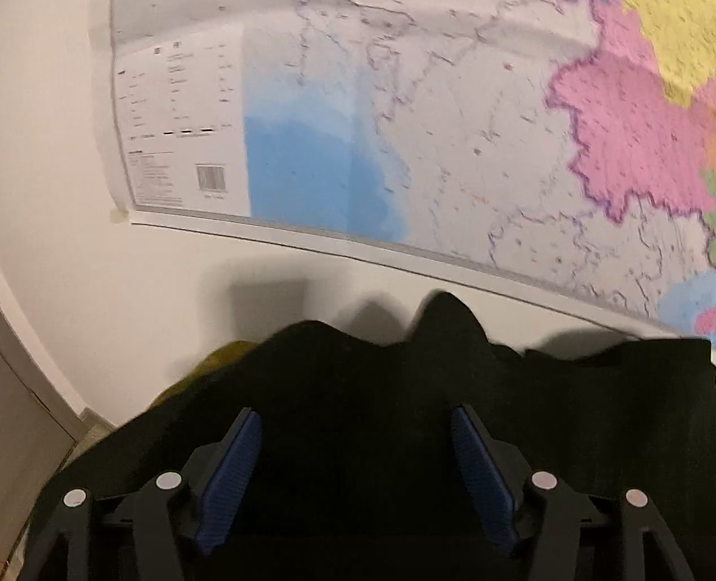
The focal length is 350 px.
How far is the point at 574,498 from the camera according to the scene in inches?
2.35

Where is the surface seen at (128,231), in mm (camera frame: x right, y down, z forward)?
(-238, -68, 298)

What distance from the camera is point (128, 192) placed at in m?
0.268

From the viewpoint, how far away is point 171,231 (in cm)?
27.9

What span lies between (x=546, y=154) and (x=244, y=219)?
0.697ft

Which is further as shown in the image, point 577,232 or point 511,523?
point 577,232

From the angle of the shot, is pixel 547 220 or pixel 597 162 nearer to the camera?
pixel 597 162

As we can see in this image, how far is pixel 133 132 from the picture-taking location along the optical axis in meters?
0.229

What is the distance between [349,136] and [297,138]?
0.034m

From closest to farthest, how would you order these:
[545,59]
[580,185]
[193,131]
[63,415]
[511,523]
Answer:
[511,523], [545,59], [580,185], [193,131], [63,415]

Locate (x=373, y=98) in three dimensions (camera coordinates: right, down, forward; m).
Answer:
(0.009, -0.111, 0.176)

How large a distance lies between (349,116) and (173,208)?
175 millimetres

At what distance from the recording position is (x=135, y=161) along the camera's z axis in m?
0.245

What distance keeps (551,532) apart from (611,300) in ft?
0.661

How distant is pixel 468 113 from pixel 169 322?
14.40 inches

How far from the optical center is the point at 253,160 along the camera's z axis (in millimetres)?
220

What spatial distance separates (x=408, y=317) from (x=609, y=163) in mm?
178

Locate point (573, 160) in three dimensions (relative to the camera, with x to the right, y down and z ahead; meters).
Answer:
(0.121, -0.077, 0.158)

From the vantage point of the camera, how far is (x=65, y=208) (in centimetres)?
31.3

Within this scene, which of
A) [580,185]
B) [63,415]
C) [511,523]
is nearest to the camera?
[511,523]

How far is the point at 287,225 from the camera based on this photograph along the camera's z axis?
0.242 metres

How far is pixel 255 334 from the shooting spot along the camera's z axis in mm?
318

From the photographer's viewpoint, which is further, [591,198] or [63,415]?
[63,415]
